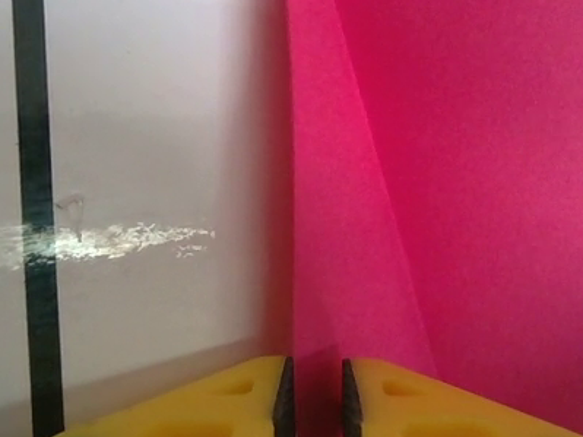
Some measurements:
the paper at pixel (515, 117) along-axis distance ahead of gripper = 0.035 m.
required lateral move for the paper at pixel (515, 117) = Right.
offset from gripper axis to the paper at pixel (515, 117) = Right by 0.038 m / up by 0.033 m.
